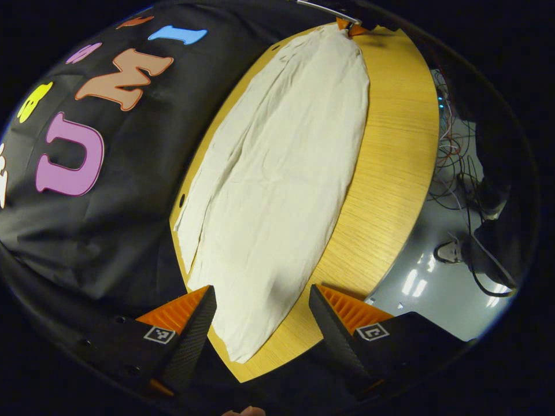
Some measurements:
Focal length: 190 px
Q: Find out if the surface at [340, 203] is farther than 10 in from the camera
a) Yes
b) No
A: b
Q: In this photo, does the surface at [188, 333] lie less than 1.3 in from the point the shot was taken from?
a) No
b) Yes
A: a
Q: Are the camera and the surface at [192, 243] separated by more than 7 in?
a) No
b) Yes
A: b
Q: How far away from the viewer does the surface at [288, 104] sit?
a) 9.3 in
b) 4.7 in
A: a
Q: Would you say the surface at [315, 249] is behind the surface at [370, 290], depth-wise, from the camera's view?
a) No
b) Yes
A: b
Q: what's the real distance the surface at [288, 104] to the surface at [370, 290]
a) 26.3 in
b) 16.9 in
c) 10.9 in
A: c
